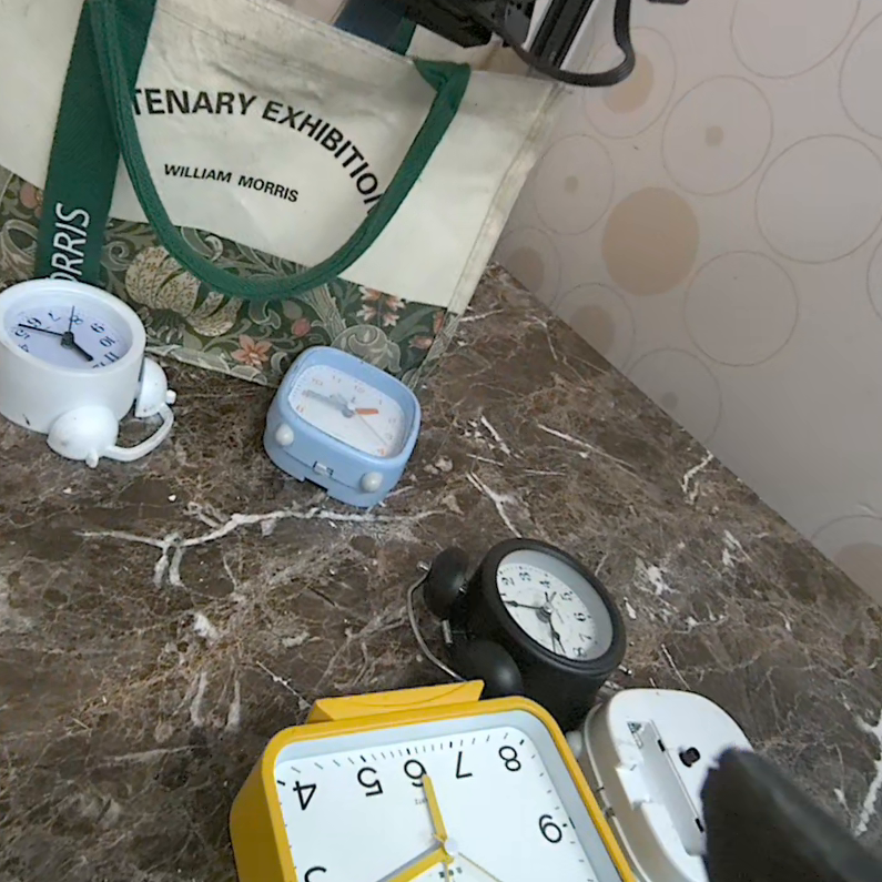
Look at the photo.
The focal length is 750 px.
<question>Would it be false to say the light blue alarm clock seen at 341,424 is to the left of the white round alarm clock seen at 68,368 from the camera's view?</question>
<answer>yes</answer>
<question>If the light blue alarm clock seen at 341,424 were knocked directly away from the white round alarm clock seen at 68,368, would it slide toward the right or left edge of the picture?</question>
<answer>right</answer>
